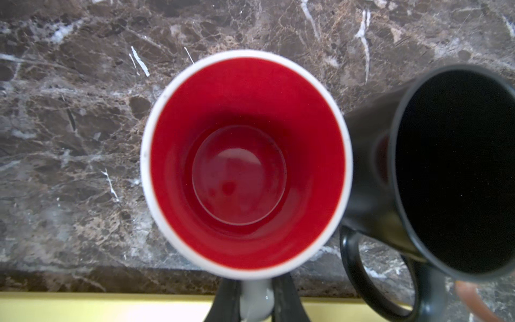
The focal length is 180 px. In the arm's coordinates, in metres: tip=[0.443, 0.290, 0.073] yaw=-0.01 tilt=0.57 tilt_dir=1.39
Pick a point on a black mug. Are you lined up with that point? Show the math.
Black mug: at (446, 172)
Where the gripper would land: (255, 262)
Offset right in the image ~ 0.118 m
Offset up in the image ~ 0.043 m
Image right, in the arm's axes = (cos(yaw), sin(yaw)) = (cos(-0.01), sin(-0.01)) = (1.000, -0.010)
Image up, in the arm's axes = (-sin(yaw), cos(yaw)) = (0.010, 1.000)
Move = offset right * image right + offset up * image up = 0.118 * (1.000, -0.010) + 0.043 * (0.010, 1.000) = (0.118, 0.042) m
Goal = tip + move = (0.443, 0.290) + (0.118, 0.042) = (0.561, 0.332) m
Length of the move = sqrt(0.118**2 + 0.042**2) = 0.125 m
Lined up (within 0.02 m)? 0.125 >= 0.02, so no
